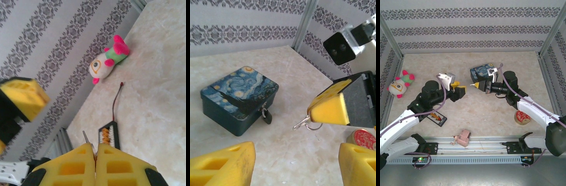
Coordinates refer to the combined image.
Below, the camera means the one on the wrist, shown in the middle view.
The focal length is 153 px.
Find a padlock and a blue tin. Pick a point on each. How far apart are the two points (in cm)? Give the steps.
Padlock: pixel (266, 116), depth ≈ 42.3 cm
Blue tin: pixel (232, 95), depth ≈ 37.4 cm
Offset across the image ≈ 9.5 cm
Depth offset = 42.3 − 37.4 = 4.9 cm
Straight-line distance = √(offset across the image² + depth offset²) = √(9.5² + 4.9²) = 10.7 cm
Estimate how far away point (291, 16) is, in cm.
75.3
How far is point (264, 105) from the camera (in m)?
0.410
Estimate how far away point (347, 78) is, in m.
0.192
